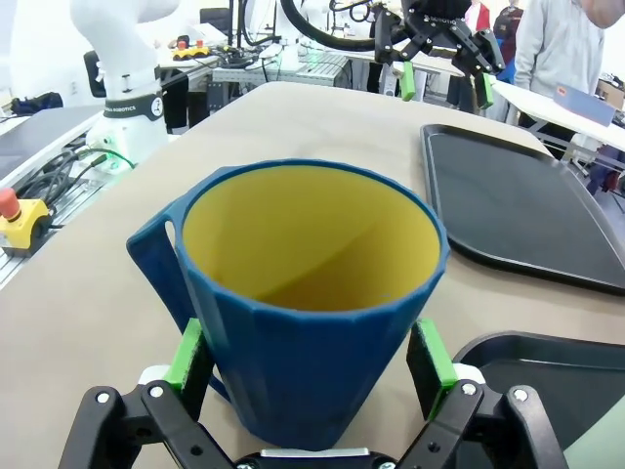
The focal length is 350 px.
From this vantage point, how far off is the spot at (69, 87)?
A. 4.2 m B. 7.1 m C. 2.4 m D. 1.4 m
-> C
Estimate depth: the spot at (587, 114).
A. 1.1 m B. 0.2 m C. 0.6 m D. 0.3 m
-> A
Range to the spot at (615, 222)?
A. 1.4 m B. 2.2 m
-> B
